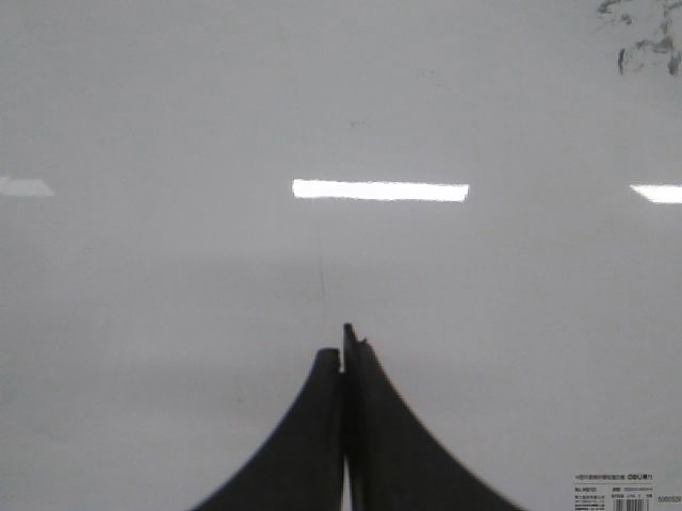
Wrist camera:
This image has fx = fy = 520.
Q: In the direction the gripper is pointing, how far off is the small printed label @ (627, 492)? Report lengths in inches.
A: 5.3 inches.
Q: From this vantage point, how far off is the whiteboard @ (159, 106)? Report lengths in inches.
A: 12.4 inches.
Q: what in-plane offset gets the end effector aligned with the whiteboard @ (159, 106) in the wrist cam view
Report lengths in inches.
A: Left: 4.4 inches, up: 1.4 inches.
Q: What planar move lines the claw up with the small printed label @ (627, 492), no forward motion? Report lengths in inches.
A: Right: 6.3 inches, down: 6.6 inches.
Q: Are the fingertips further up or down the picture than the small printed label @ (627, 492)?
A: Up.
